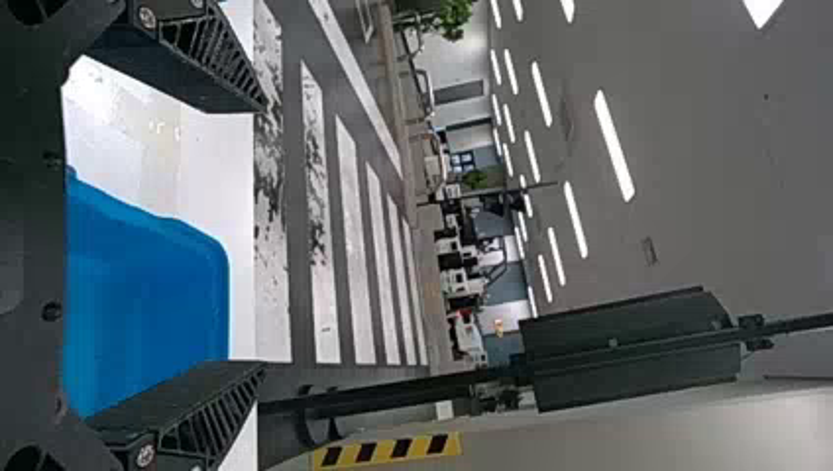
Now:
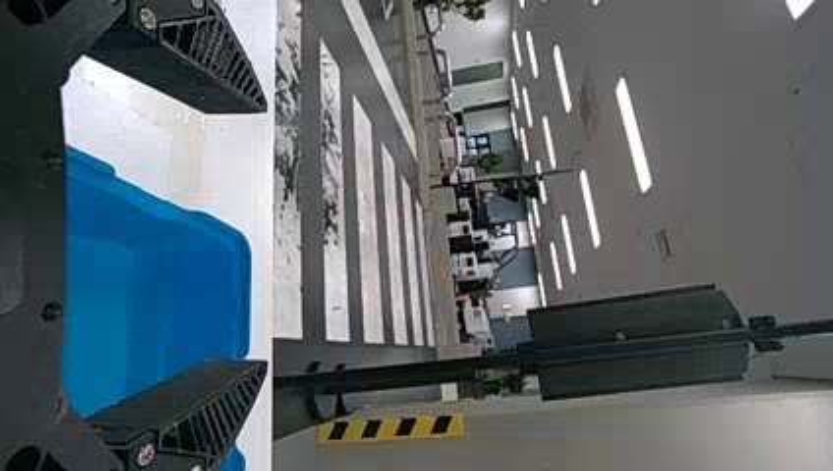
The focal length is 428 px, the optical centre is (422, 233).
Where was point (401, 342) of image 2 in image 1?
[394, 362]
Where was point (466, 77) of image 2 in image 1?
[447, 96]
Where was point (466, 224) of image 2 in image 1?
[454, 240]
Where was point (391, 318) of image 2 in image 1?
[383, 338]
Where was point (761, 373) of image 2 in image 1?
[753, 374]
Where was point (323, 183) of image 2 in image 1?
[308, 203]
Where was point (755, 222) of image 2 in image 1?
[737, 225]
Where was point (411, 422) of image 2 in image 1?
[406, 443]
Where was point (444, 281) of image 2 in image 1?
[435, 298]
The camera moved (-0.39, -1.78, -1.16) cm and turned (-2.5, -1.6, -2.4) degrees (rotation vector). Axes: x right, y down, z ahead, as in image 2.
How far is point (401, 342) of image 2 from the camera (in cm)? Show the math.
Match in image 1: (394, 362)
Lens distortion: small
With the camera's turn undone = (394, 362) rotated by (2.5, 1.6, 2.4) degrees = (401, 341)
Shift in y = 341 - 342 = -1 px, too small to triangulate
Depth by eye ≈ 446.7 cm
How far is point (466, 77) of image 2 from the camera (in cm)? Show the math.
Match in image 1: (447, 96)
Lens distortion: small
With the camera's turn undone = (447, 96) rotated by (2.5, 1.6, 2.4) degrees = (466, 76)
Shift in y = 76 - 77 = -1 px, too small to triangulate
Depth by eye ≈ 729.2 cm
